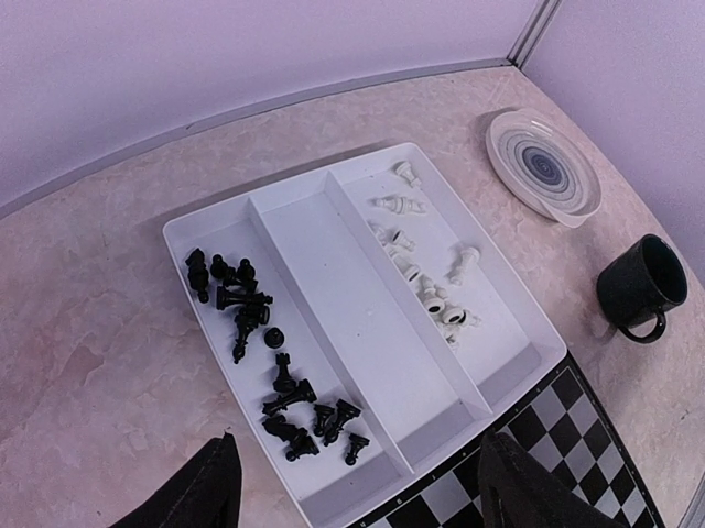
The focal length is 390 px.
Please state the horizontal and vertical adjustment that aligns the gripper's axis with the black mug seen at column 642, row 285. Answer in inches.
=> 12.0 inches right and 3.1 inches down
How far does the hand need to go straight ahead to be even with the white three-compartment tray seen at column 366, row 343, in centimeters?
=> About 19.3 centimeters
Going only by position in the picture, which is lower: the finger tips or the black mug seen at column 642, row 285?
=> The finger tips
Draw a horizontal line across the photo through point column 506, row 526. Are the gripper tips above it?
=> Yes
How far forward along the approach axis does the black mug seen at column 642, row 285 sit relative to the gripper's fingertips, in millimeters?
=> About 224 millimeters
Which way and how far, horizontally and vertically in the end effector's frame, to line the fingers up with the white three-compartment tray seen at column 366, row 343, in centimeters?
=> 1.0 centimeters right and 11.0 centimeters down
